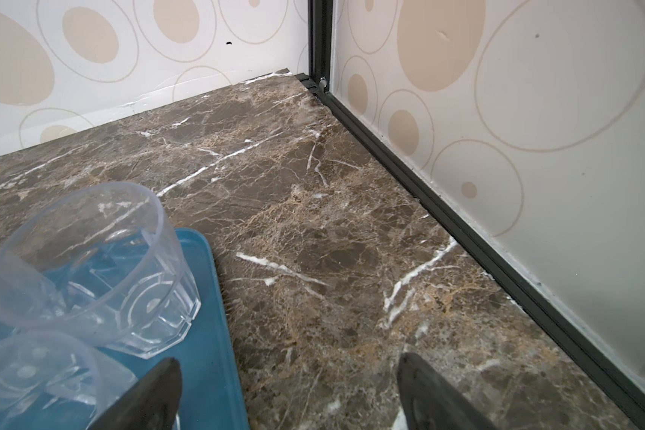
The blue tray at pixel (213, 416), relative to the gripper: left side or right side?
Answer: Left.
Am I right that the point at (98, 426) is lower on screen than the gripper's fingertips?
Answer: Yes.
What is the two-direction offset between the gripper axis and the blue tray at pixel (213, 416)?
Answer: Left 48mm and down 84mm.
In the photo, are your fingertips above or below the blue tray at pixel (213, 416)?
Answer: Above.
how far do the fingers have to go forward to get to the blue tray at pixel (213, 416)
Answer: Roughly 29mm.
